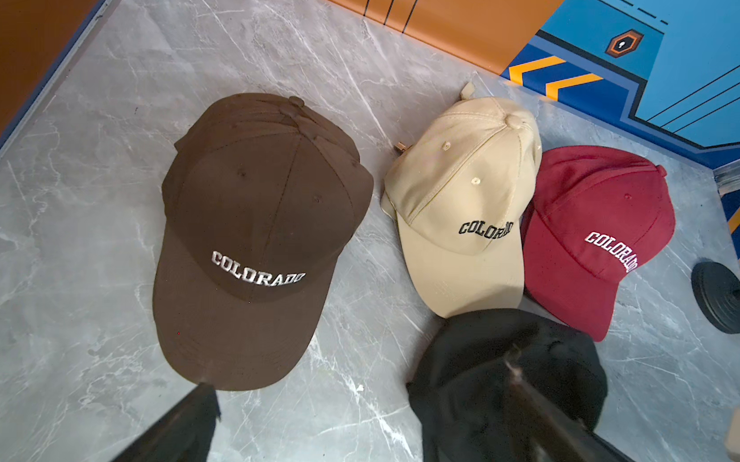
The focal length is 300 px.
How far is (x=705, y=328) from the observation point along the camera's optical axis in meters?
0.510

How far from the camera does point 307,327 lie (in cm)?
31.5

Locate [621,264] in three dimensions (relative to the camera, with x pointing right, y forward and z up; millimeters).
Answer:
(329, 398, -41)

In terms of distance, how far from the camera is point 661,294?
505 millimetres

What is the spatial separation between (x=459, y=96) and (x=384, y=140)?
0.573 feet

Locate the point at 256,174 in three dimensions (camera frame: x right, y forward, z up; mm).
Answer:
(-86, 224, 40)

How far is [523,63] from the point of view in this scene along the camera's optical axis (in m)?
0.552

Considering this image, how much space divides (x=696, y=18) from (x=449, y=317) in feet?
1.833

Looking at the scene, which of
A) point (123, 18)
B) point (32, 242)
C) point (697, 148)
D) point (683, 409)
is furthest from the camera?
point (697, 148)

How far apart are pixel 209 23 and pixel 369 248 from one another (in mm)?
362

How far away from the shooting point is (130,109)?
340 mm

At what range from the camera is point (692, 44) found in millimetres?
483

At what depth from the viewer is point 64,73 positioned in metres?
0.331

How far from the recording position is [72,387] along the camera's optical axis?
0.843ft

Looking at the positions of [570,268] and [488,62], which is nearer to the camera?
[570,268]

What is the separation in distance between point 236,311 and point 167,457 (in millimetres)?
215

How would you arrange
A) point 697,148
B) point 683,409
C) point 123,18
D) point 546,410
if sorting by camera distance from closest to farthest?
point 546,410, point 123,18, point 683,409, point 697,148

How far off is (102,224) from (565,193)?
0.544 metres

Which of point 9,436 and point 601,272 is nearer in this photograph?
point 9,436

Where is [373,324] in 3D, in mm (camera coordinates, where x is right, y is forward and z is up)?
(4, 349, -102)

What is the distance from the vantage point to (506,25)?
0.496m

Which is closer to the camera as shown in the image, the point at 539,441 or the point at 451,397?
the point at 539,441

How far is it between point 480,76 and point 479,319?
1.341 feet
